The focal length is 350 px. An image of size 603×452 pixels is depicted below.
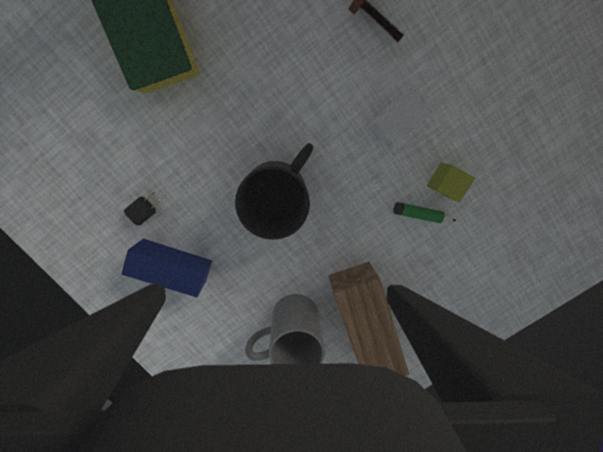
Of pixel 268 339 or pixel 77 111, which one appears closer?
pixel 77 111

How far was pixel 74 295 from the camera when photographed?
0.49m

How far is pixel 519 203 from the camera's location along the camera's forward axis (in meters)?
0.48

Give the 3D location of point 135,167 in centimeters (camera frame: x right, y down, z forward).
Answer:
(-21.3, -7.6, 44.5)

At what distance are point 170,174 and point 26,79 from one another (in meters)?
0.20

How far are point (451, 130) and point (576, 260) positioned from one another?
27.2cm

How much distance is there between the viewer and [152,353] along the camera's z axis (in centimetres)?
51.5

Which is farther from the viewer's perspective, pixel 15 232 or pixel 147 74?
pixel 15 232

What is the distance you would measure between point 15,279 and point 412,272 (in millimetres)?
1309

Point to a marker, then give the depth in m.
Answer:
(421, 213), 0.457 m

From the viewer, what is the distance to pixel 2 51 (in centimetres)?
40.5

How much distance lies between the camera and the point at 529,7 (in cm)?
41.3

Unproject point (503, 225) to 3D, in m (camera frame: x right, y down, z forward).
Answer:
(0.282, -0.001, 0.483)

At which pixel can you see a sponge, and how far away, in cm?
(147, 42), 37.2 cm

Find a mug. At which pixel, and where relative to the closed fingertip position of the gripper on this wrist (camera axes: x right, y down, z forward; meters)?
(274, 198), offset (-0.025, -0.066, 0.307)

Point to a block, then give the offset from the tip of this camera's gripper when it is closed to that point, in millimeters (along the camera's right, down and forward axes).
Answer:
(167, 267), offset (-157, 23, 279)

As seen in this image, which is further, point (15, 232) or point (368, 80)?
point (15, 232)

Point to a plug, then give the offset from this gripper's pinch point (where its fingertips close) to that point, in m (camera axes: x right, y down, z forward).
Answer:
(140,210), offset (-0.194, -0.049, 0.289)

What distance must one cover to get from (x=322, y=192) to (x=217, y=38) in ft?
0.74

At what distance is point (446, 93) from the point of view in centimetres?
43.5

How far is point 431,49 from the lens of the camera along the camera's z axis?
1.382 feet

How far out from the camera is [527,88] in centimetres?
43.7
